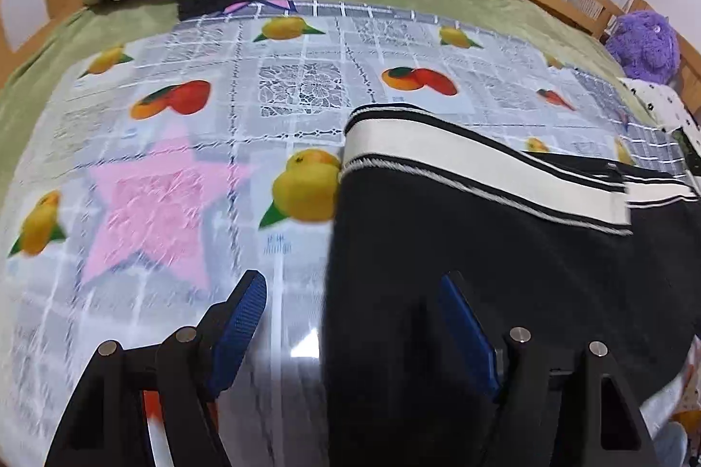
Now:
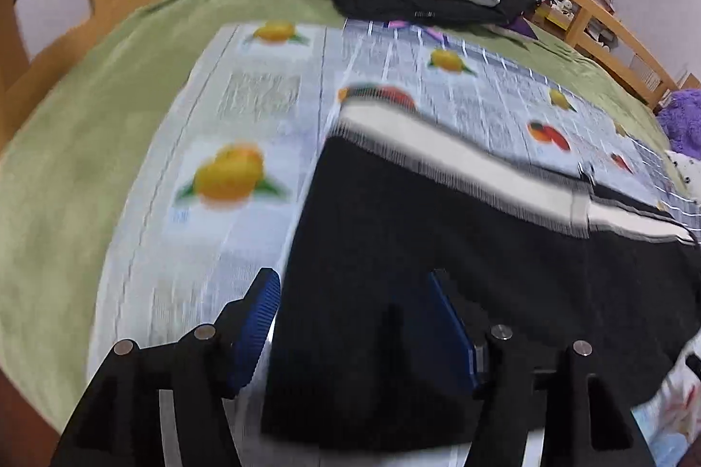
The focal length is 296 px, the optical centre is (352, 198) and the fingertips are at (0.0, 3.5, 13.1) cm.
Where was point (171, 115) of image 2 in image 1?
[16, 175]
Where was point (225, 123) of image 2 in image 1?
[46, 172]
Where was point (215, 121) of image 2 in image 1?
[40, 170]
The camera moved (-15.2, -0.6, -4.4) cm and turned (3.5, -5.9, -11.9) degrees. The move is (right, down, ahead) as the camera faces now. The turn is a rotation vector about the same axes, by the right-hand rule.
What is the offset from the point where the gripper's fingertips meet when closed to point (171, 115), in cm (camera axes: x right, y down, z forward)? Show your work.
Match in image 1: (16, 175)
Lens distortion: too large to triangulate
Estimated depth ≈ 23.0 cm
Right of the camera ≈ -16.8 cm
Down from the camera ≈ -7.7 cm
From the fingertips = (right, down, depth) − fingertips = (-16.8, -7.7, 23.0) − (0.0, 3.5, 13.1) = (-16.8, -11.2, 9.9) cm
Between the fingers? no
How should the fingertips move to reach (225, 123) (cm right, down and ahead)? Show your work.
Match in image 1: (46, 172)
Lens distortion: too large to triangulate
Estimated depth ≈ 23.8 cm
Right of the camera ≈ -11.2 cm
Down from the camera ≈ -6.6 cm
From the fingertips = (right, down, depth) − fingertips = (-11.2, -6.6, 23.8) − (0.0, 3.5, 13.1) = (-11.2, -10.1, 10.7) cm
Between the fingers? no
